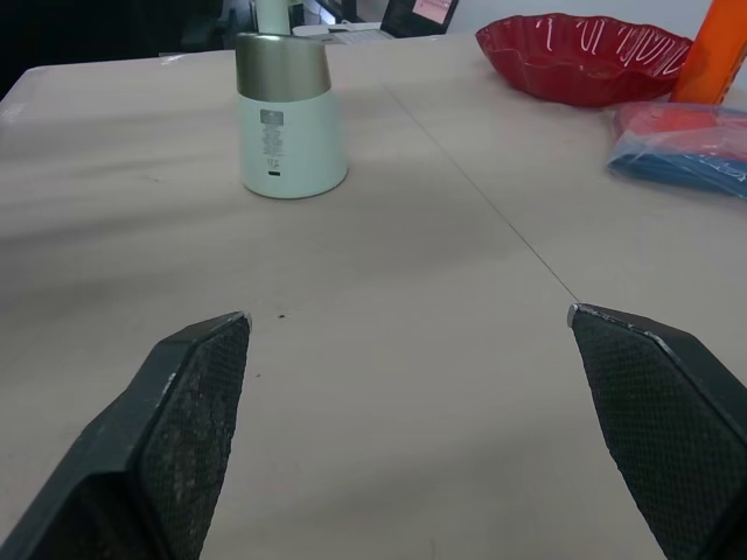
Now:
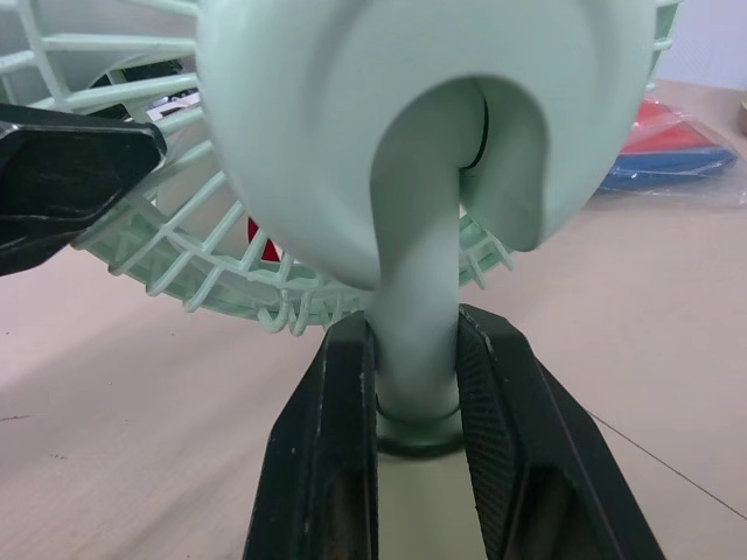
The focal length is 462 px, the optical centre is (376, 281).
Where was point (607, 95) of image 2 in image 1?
out of view
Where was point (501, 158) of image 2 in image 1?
out of view
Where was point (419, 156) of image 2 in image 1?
out of view
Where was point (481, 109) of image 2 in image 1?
out of view
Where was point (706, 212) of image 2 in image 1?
out of view
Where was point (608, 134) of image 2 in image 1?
out of view
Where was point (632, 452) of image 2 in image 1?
hidden
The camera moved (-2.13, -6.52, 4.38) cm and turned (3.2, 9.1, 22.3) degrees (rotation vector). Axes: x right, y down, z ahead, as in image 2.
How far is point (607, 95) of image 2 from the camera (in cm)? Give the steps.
Same point in image 1: out of view, so can't triangulate
Depth ~ 5.8 cm
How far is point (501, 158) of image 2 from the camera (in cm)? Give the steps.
Same point in image 1: out of view, so can't triangulate
Depth ~ 6.5 cm
